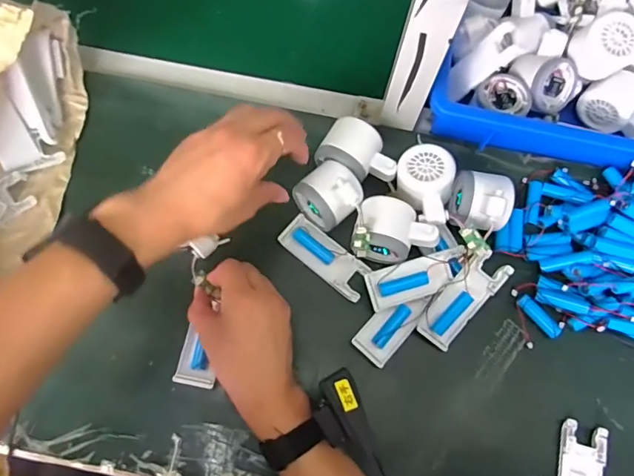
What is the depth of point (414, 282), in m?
0.469
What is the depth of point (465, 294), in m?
0.454
